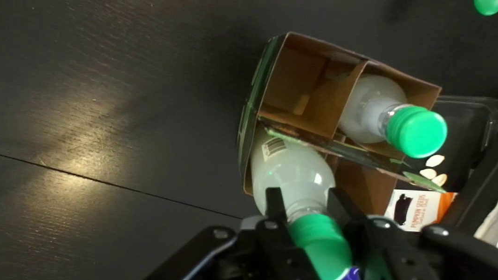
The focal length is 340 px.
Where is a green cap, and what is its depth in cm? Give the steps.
Location: (417, 126)
Opposite edges: (405, 154), (427, 109)
Size in the image = √((427 - 405)² + (154 - 109)²) = 50 px
Actual size ≈ 2.6 cm
Distance = focal length × actual size / size in the image = 340 × 2.6 / 50 = 17.7 cm
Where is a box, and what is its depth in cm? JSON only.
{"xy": [309, 71], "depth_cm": 31.5}
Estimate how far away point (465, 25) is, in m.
0.316
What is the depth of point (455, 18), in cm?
31.3
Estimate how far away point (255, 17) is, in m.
0.305
